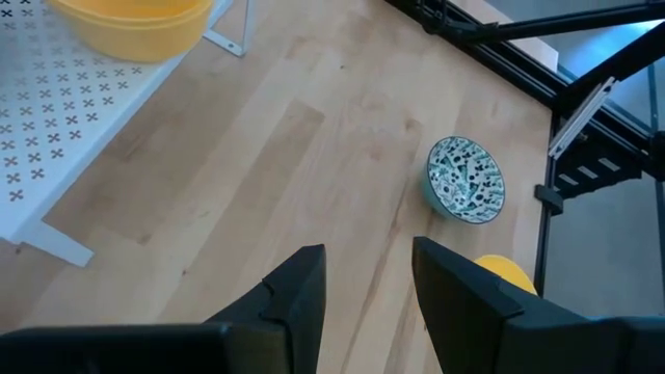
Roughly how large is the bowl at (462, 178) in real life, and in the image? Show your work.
True span ≈ 10.7 cm
Edge pixels: (425, 169), (504, 191)
Span in the image = √((504 - 425)² + (191 - 169)²) = 82 px
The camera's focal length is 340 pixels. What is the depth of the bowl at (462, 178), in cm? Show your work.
Depth = focal length × true span / span in the image = 340 × 10.7 / 82 = 44.4 cm
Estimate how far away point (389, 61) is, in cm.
53.2
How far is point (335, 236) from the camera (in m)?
0.398
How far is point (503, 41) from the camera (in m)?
0.583
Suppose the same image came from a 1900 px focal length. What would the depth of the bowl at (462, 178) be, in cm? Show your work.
Depth = focal length × true span / span in the image = 1900 × 10.7 / 82 = 247.9 cm
